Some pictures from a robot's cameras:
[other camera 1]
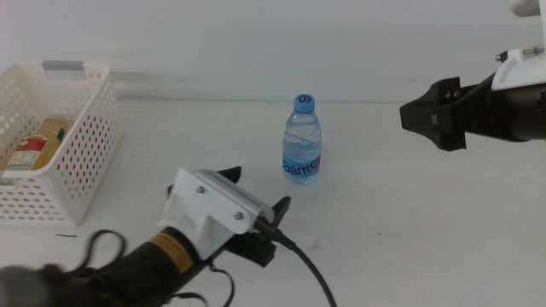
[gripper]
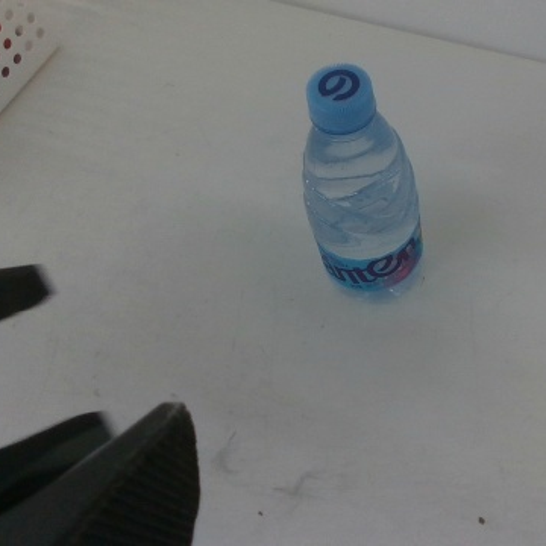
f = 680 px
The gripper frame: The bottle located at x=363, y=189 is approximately 6 cm in width.
